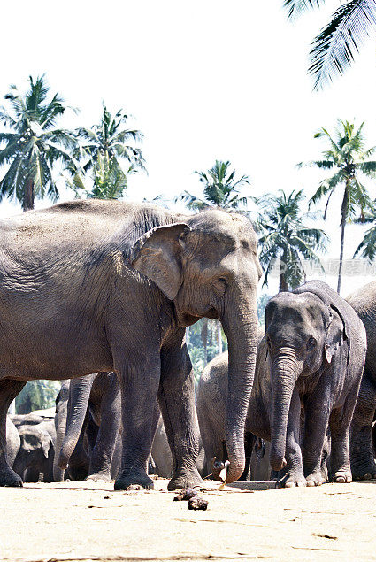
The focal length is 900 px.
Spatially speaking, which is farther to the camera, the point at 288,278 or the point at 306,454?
the point at 288,278

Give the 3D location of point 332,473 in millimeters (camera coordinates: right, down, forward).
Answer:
(1641, 2195, 10337)

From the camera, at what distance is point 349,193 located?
169ft

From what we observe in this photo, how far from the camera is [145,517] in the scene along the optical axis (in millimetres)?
5327

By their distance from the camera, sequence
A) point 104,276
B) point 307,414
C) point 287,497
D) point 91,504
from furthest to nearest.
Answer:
1. point 307,414
2. point 104,276
3. point 287,497
4. point 91,504

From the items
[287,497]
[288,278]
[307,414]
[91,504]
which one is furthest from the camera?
[288,278]

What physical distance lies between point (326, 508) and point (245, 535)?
6.09 ft

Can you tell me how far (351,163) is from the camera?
51285 mm

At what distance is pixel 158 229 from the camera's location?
27.6ft

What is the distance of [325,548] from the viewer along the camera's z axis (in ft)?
13.9

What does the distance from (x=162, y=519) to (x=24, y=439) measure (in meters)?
15.6

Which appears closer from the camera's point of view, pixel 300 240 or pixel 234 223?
pixel 234 223

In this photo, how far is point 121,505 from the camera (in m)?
6.07

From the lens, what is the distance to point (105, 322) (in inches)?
333

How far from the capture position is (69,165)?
4386 centimetres

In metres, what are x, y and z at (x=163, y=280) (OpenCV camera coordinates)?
(-0.23, -0.01, 8.33)

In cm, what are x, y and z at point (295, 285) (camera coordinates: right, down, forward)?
(683, 28, 5773)

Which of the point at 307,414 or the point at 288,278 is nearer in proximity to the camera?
the point at 307,414

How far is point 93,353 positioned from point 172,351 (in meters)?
0.81

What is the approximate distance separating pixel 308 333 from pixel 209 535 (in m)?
5.20

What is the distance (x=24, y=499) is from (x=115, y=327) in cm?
213

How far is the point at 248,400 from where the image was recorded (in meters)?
7.93

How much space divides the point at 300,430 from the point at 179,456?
244cm
